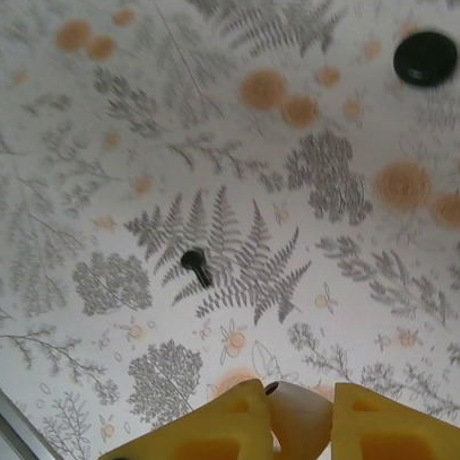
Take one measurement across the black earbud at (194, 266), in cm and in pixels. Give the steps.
Actual size ≈ 2.9 cm
Edges: (189, 249), (200, 284)
Size in the image = √((200 − 189)² + (284 − 249)²) = 37 px
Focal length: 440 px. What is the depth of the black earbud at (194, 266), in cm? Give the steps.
Distance from the camera = focal length × actual size / size in the image = 440 × 2.9 / 37 = 34.5 cm
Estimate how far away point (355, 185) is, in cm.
33.9
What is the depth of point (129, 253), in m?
0.36
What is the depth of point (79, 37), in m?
0.43
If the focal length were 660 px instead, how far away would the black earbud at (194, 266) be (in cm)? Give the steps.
Distance from the camera = focal length × actual size / size in the image = 660 × 2.9 / 37 = 51.7 cm
